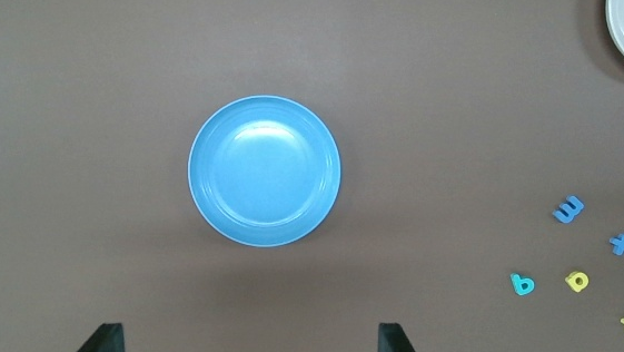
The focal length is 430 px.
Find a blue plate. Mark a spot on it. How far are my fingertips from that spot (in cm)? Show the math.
Where the fingertips would meet: at (252, 332), depth ≈ 16.4 cm
Blue plate: at (265, 159), depth ≈ 57.4 cm
Forward = object depth − fingertip depth = 57.4 − 16.4 = 41.0 cm
Right of the fingertips ≈ -0.8 cm
Down from the fingertips ≈ -7.5 cm
Straight-line distance = √(forward² + right² + down²) = √(41.0² + (-0.8)² + (-7.5)²) = 41.7 cm
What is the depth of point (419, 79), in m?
0.57
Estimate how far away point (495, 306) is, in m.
0.60
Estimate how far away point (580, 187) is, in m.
0.59
